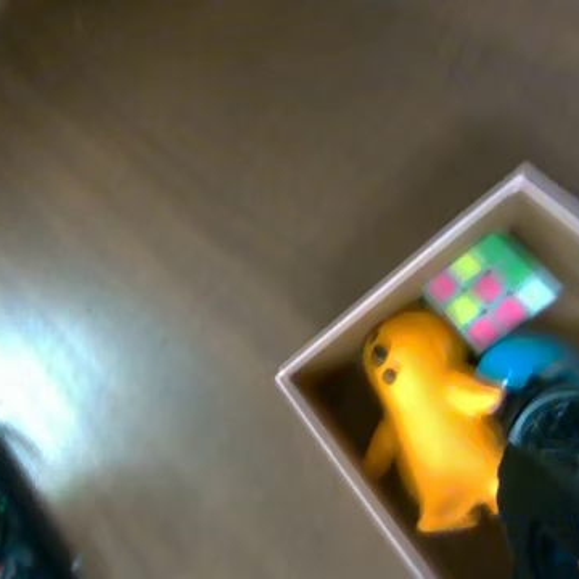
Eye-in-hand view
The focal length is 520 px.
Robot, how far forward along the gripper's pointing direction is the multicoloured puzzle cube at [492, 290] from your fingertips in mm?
228
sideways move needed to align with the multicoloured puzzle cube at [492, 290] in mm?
172 to the right
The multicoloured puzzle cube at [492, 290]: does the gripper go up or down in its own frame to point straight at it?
down
